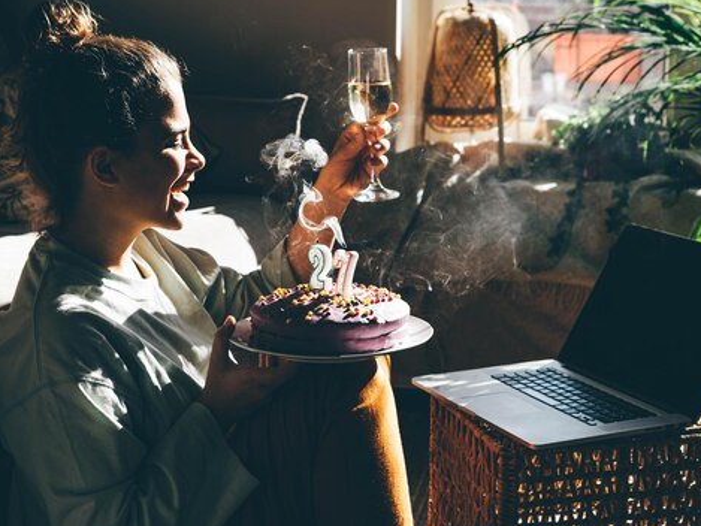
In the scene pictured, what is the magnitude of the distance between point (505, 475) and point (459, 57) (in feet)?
5.83

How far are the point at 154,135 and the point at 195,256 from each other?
0.41 m

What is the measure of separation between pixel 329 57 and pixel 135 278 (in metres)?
1.83

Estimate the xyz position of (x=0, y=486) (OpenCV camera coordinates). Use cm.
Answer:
(-50, 32, 158)

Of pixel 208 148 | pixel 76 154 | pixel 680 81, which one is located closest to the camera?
pixel 76 154

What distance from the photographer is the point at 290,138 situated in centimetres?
294

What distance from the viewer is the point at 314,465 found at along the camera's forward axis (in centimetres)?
148

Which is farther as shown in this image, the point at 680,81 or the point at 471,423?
the point at 680,81

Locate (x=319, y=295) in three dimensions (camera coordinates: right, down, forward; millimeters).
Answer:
(-46, 47, 1625)

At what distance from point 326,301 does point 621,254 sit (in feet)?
1.68

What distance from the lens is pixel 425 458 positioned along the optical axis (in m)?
2.70

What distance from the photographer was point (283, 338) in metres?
1.53

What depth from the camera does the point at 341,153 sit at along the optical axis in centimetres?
193

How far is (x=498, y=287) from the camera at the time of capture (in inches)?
110

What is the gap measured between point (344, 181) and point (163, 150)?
451 mm

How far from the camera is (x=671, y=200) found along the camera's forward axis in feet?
8.89

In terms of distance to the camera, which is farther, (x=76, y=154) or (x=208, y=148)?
(x=208, y=148)

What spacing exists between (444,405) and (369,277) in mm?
1100

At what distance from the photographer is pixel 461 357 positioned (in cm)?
289

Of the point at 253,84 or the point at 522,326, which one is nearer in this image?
the point at 522,326

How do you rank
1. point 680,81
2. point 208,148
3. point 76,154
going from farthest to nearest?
1. point 208,148
2. point 680,81
3. point 76,154

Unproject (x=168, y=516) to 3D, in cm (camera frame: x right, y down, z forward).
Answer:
(-23, 32, 141)

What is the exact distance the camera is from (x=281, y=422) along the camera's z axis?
1.48 metres
